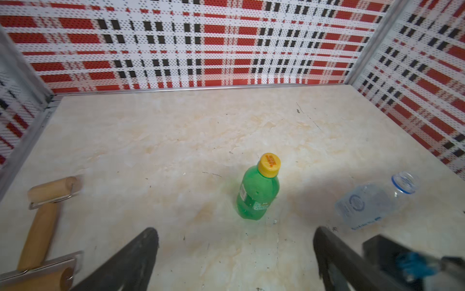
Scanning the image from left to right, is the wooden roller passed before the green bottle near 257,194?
yes
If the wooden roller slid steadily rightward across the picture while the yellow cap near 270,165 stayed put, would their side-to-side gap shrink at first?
yes
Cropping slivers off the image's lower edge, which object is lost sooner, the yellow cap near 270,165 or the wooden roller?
the wooden roller
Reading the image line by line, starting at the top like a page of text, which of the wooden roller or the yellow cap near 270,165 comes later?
the wooden roller
